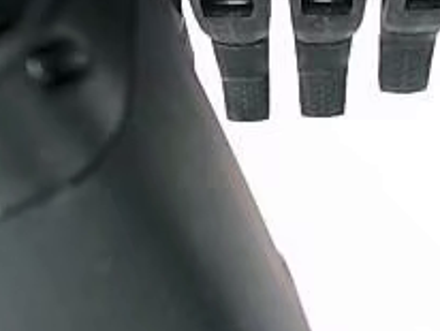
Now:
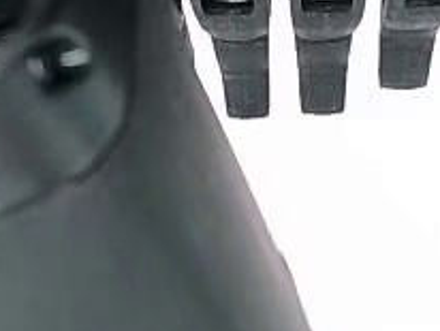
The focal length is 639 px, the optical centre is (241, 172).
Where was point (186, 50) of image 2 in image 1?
on the gripper
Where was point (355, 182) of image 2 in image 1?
out of view
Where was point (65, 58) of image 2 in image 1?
on the gripper
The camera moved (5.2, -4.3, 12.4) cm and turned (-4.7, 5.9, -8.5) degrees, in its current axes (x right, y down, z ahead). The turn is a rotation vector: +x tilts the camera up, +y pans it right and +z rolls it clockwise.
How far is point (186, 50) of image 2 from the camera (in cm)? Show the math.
Match in image 1: it moves with the camera, so can't triangulate
Estimated depth ≈ 6.7 cm
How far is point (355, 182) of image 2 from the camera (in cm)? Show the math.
Match in image 1: out of view, so can't triangulate
Estimated depth ≈ 53.4 cm
